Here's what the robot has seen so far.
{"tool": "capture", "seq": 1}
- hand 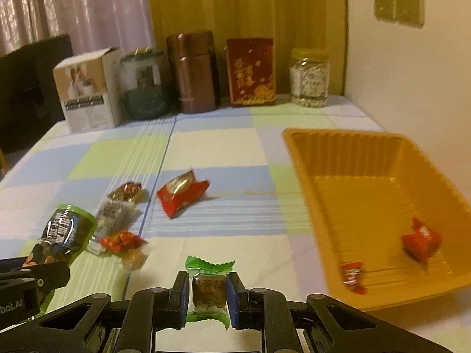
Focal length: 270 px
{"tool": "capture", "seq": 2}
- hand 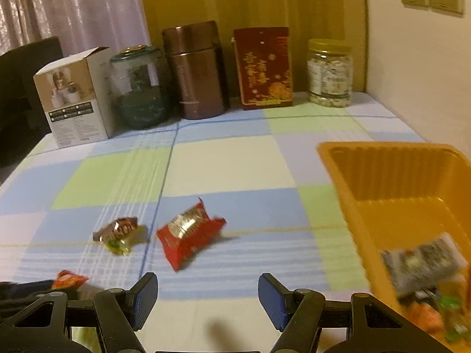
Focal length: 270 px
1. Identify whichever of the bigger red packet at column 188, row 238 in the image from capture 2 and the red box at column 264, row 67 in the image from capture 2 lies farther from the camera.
red box
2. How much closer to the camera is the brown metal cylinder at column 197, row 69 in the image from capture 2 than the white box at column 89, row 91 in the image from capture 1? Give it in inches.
3.0
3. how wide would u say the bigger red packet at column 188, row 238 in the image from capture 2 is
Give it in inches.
1.6
